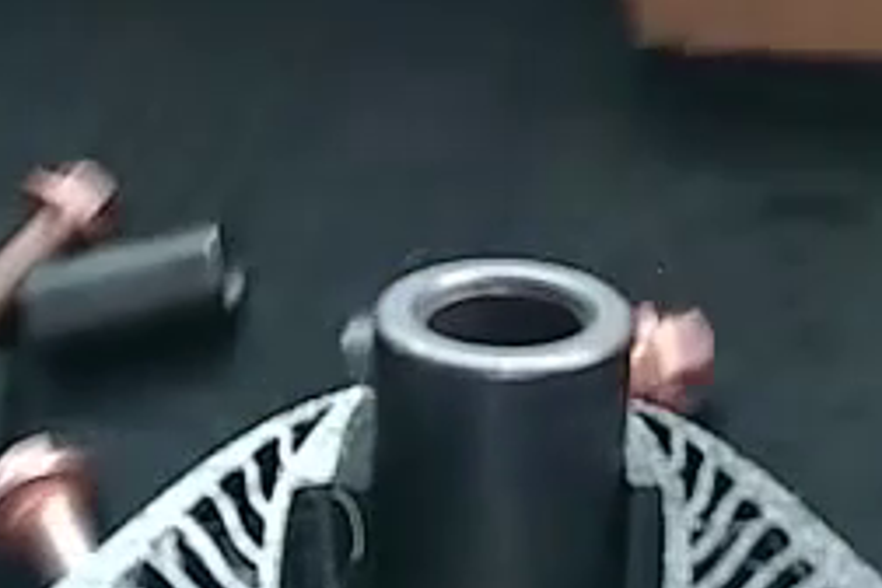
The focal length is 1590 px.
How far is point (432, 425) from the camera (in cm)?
11.5
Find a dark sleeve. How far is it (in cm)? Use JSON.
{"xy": [495, 516], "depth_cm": 11.6}
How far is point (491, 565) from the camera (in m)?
0.117
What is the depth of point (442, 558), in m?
0.118
